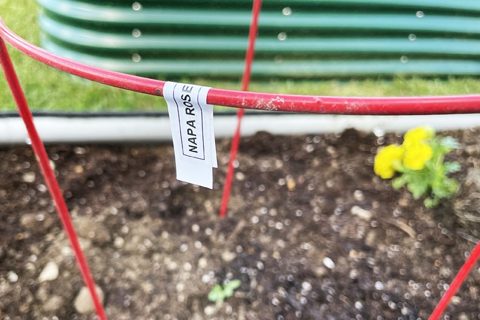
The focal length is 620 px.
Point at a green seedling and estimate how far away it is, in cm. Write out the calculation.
Pixel: (223, 291)
Endpoints: (208, 299), (241, 282)
Apparent size = √((241 − 208)² + (299 − 282)²) = 37 px
Real size ≈ 3.8 cm
Distance from the camera = focal length × real size ÷ apparent size = 620 × 3.8 ÷ 37 = 63.7 cm
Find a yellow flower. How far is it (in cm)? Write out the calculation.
Pixel: (417, 147)
Endpoints: (412, 169), (423, 126)
Apparent size = √((423 − 412)² + (169 − 126)²) = 44 px
Real size ≈ 4.7 cm
Distance from the camera = focal length × real size ÷ apparent size = 620 × 4.7 ÷ 44 = 66.2 cm
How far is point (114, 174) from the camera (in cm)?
71.0
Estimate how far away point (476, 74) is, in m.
0.831
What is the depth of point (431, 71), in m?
0.822
